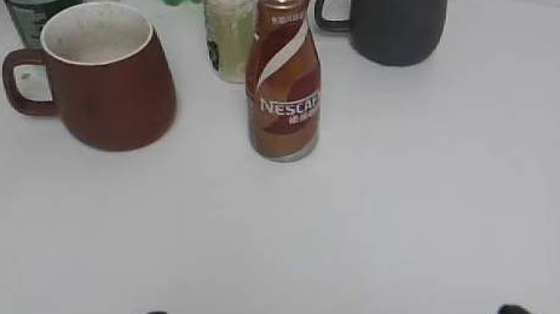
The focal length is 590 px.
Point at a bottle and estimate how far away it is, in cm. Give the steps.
Position in the image: (283, 64)
Edge pixels: (248, 63), (318, 63)
Span in pixels = 318 - 248 = 70 px
Actual span ≈ 4.8 cm
Depth = focal length · actual span / span in pixels = 590 · 4.8 / 70 = 40.5 cm
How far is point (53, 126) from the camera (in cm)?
47.0
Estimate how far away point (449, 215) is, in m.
0.44
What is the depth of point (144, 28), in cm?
44.3
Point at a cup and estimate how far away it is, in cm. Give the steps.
Position in the image: (94, 110)
Edge pixels: (14, 107), (165, 57)
Span in pixels = √((165 - 14)² + (107 - 57)²) = 159 px
Actual span ≈ 12.6 cm
Depth = focal length · actual span / span in pixels = 590 · 12.6 / 159 = 46.8 cm
